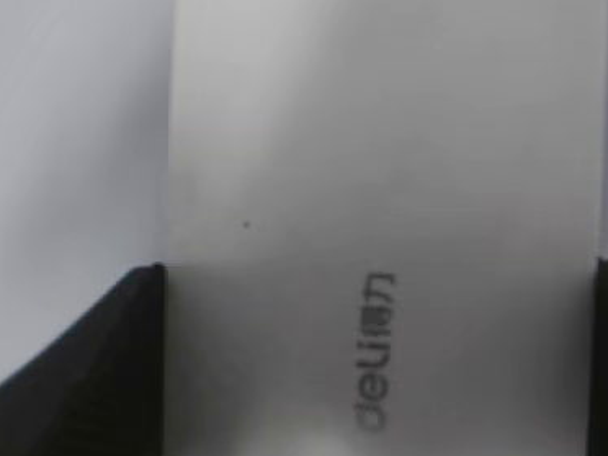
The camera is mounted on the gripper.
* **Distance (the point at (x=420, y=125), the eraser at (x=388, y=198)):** 1.1 centimeters.
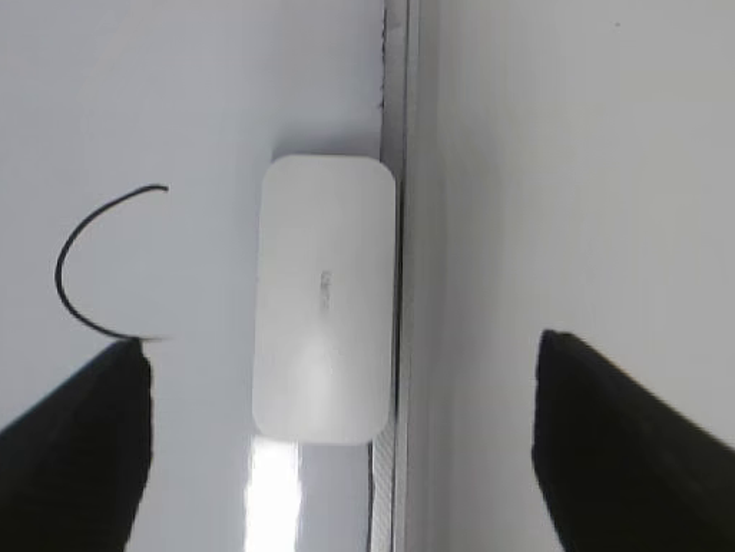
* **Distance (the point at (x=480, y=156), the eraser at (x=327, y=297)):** 10.6 centimeters.
